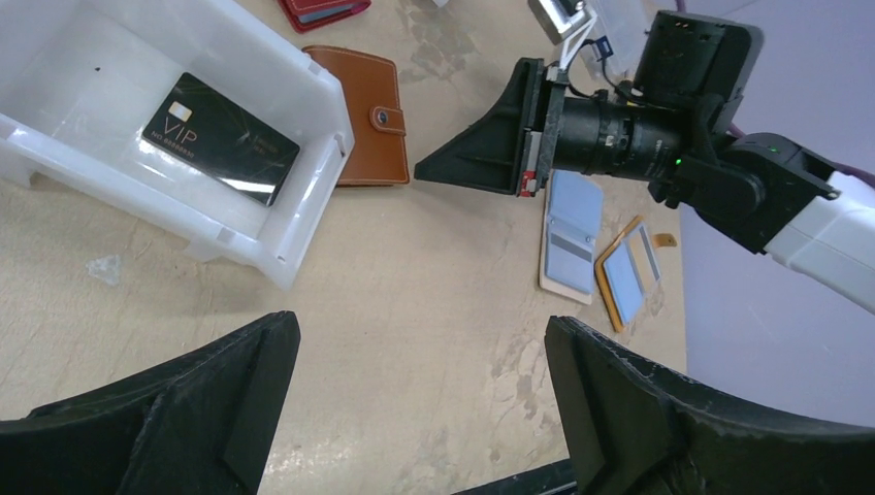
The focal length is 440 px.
Do I correct left or right to get aligned with the white bin located at (98, 56)? -> Left
does the gripper's pointing line pass within 3 cm of the brown leather card holder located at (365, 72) -> Nope
find the forward offset of the white bin located at (98, 56) from the fingertips along the gripper's axis -> Around 17.3 cm
How far forward along the gripper's pointing direction does the brown leather card holder sit relative to the gripper's fingertips? -> Around 25.5 cm
